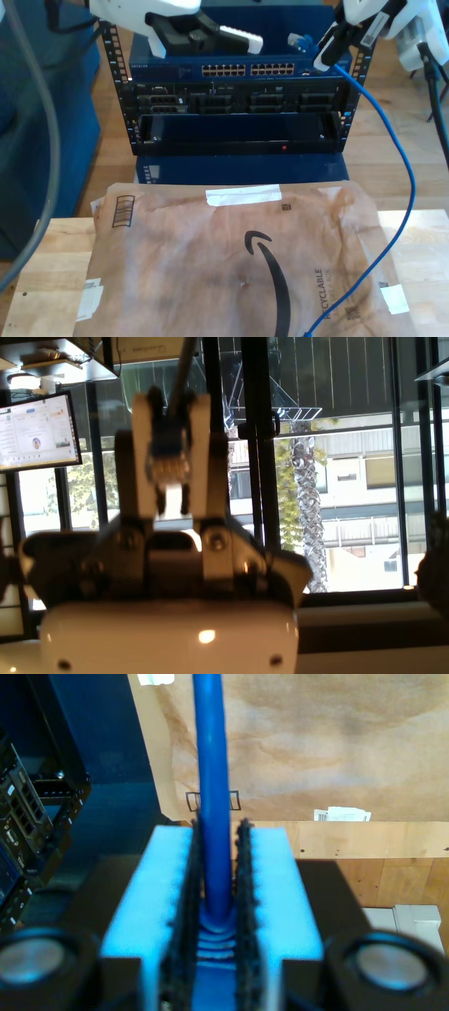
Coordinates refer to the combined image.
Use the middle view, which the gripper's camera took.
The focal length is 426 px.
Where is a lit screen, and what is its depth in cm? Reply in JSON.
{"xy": [38, 431], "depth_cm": 191.4}
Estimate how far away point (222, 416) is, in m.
2.64
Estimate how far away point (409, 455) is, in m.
2.46
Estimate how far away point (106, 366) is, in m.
1.94
